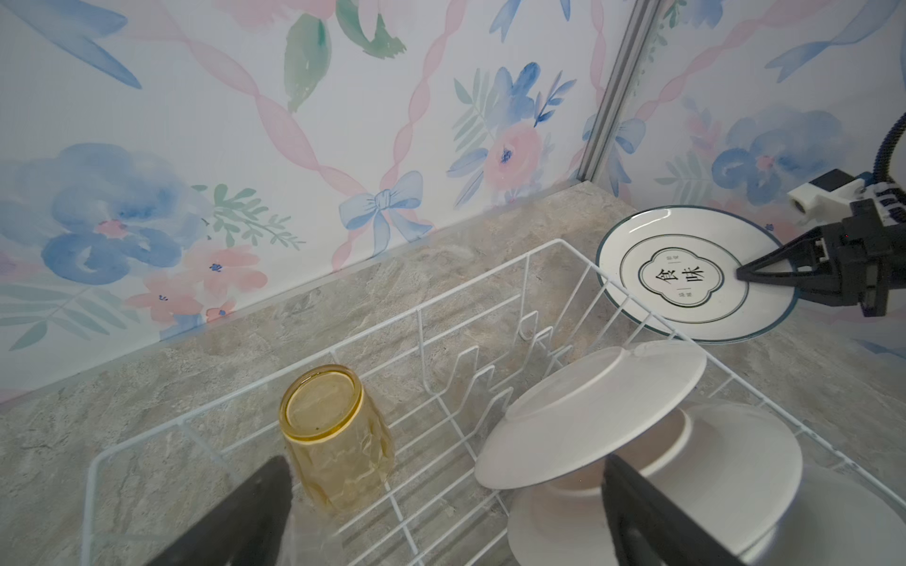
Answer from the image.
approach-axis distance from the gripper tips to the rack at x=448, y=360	258 millimetres.
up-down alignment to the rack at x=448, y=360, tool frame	Down 164 millimetres.
